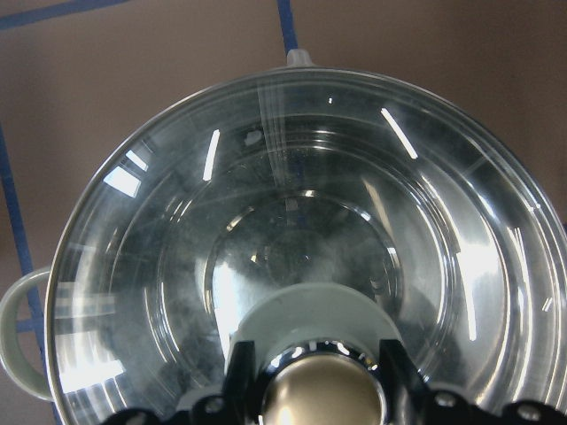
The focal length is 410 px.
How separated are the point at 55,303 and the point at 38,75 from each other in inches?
8.35

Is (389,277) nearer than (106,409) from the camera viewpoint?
No

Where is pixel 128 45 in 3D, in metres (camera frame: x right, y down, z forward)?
(-0.122, -0.125, 0.310)

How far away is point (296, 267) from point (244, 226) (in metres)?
0.04

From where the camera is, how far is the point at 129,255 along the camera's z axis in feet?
0.73

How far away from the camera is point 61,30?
0.31 metres

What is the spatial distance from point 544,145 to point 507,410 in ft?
0.86

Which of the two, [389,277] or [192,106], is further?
[389,277]

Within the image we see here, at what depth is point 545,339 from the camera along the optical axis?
0.18m

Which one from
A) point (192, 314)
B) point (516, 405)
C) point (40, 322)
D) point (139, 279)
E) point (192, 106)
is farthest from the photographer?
point (40, 322)

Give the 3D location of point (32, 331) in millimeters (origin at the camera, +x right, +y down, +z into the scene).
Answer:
(-207, 99, 329)

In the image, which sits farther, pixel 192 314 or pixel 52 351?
pixel 192 314

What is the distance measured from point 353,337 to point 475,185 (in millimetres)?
98

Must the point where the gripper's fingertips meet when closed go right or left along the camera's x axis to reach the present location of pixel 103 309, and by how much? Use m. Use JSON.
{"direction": "left", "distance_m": 0.106}

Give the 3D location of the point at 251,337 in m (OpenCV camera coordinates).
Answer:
(-0.014, 0.047, 0.149)

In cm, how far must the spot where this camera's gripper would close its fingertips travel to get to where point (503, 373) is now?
10.4

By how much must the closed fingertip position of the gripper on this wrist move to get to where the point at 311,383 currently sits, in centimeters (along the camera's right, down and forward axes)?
(-0.4, -0.5, -3.1)

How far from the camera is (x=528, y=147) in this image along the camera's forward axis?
30.6 centimetres

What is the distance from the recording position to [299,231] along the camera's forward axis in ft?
0.89

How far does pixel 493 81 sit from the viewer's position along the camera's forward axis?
0.996ft

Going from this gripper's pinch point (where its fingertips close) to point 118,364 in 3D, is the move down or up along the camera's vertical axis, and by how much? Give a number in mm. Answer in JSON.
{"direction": "down", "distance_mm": 21}

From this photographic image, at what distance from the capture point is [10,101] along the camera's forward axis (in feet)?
1.04

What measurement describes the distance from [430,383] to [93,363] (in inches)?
7.45

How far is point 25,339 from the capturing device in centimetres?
33.0

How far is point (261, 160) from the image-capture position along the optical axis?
237 mm

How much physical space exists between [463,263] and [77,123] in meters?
0.29

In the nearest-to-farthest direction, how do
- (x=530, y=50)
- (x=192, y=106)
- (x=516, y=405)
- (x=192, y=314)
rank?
(x=516, y=405) < (x=192, y=106) < (x=192, y=314) < (x=530, y=50)
